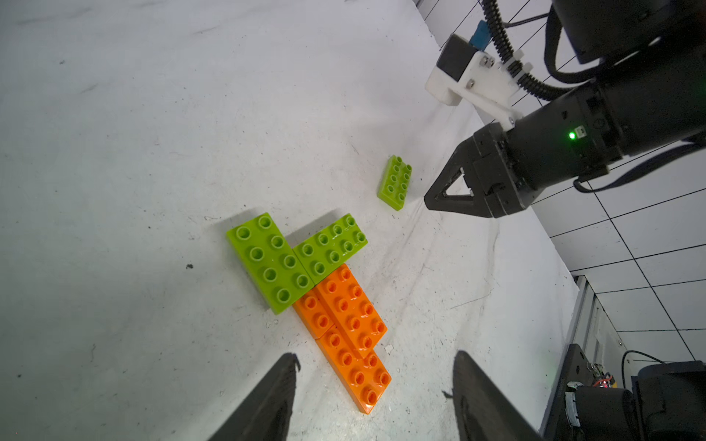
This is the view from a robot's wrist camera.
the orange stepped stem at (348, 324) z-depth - 0.19 m.
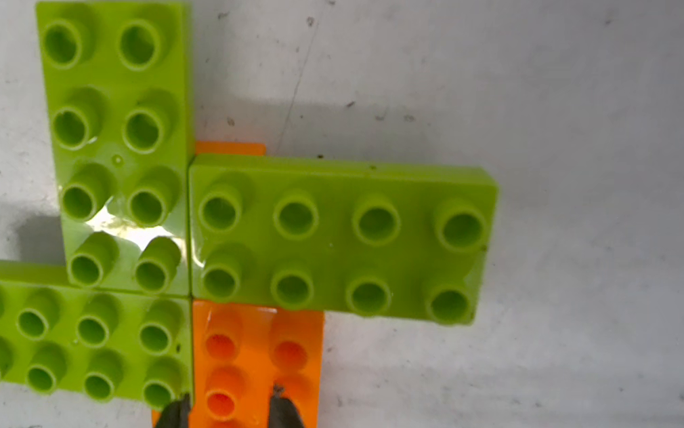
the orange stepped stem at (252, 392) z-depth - 0.12 m.
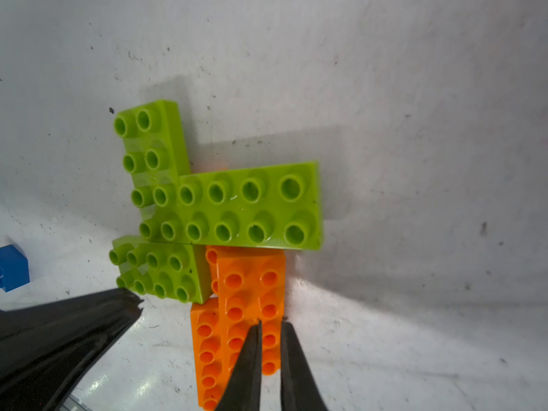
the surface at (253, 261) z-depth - 0.11 m.
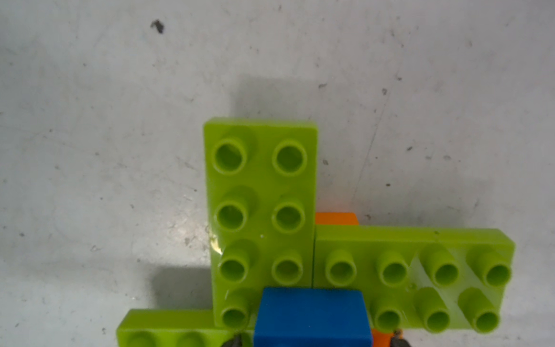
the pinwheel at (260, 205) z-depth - 0.09 m.
